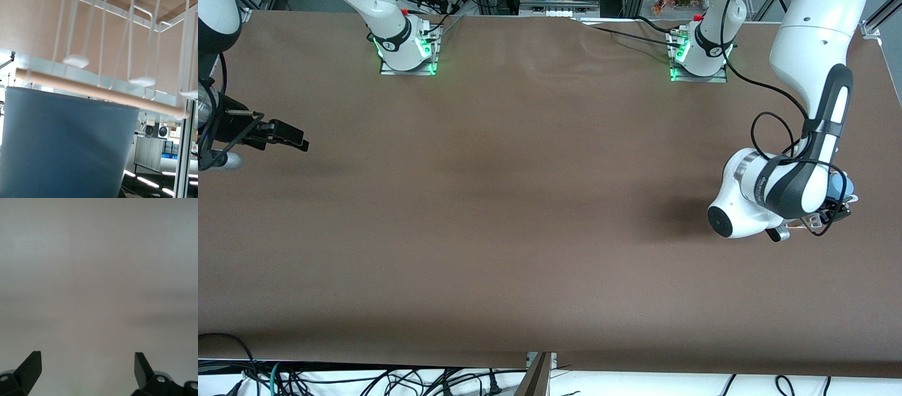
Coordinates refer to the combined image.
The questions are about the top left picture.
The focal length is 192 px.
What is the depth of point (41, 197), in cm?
9.1
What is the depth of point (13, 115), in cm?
8.9
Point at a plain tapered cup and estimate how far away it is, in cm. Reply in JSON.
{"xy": [62, 158], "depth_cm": 8.8}
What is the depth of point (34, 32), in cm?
47.6
